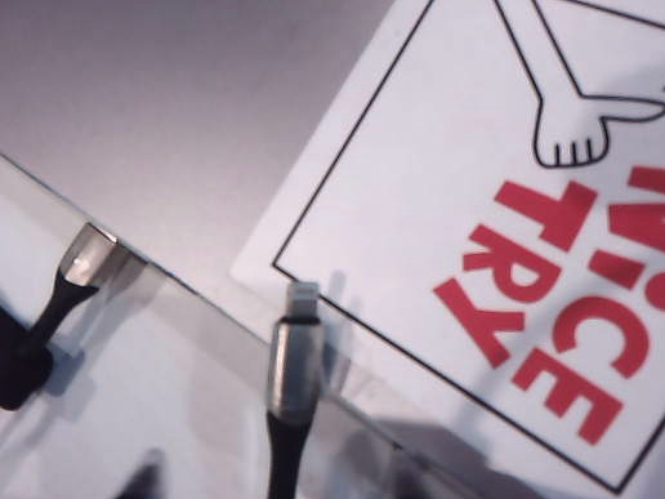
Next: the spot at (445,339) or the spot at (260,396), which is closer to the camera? the spot at (445,339)
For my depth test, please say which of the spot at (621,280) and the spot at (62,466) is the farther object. the spot at (62,466)
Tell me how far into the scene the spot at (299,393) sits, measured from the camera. 10.6 centimetres
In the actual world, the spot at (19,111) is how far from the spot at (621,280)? 16.0 centimetres
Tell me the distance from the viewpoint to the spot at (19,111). 16.7 centimetres
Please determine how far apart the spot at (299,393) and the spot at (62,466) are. 8.9 centimetres
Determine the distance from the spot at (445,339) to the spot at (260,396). 5.4 centimetres
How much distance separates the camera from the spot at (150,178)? 14.4 centimetres
